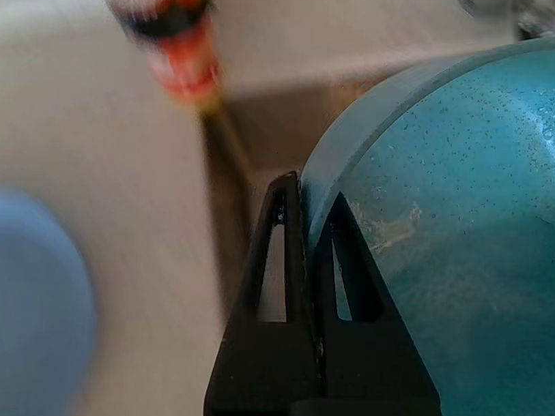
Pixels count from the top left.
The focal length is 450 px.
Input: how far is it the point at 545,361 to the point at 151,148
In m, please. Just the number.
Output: 0.289
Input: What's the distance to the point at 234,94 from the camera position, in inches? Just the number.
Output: 14.0
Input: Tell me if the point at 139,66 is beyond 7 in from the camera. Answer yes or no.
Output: yes
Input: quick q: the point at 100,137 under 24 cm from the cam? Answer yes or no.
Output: no
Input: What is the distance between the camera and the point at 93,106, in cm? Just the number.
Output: 36.2
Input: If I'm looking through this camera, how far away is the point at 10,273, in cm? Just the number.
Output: 32.2
